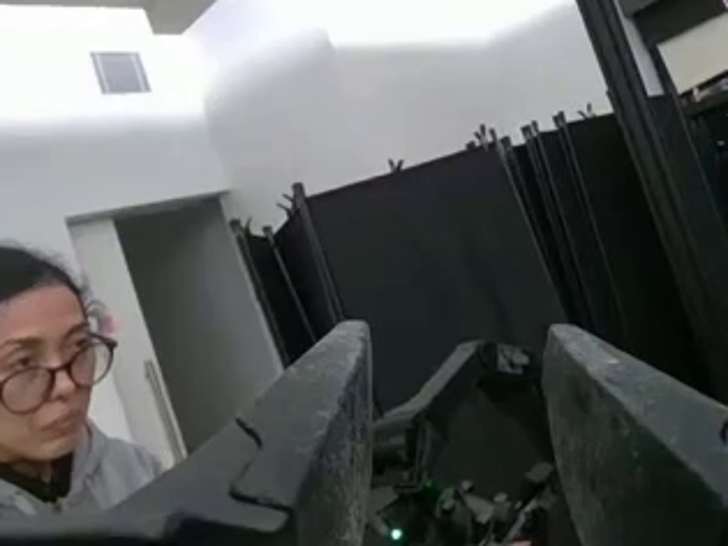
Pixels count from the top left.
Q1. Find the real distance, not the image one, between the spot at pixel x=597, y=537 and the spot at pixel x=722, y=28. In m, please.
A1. about 3.90 meters

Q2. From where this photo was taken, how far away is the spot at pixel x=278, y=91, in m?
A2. about 3.66 meters

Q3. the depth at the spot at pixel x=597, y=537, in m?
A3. about 0.09 meters

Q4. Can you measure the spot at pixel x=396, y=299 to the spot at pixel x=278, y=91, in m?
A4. about 1.48 meters

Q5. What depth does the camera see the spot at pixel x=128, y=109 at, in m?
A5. about 3.80 meters

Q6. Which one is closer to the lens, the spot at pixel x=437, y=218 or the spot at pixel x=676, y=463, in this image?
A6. the spot at pixel x=676, y=463

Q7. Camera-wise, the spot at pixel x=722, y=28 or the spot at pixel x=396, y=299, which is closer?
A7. the spot at pixel x=396, y=299

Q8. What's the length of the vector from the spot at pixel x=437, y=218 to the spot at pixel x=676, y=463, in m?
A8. about 2.75 meters

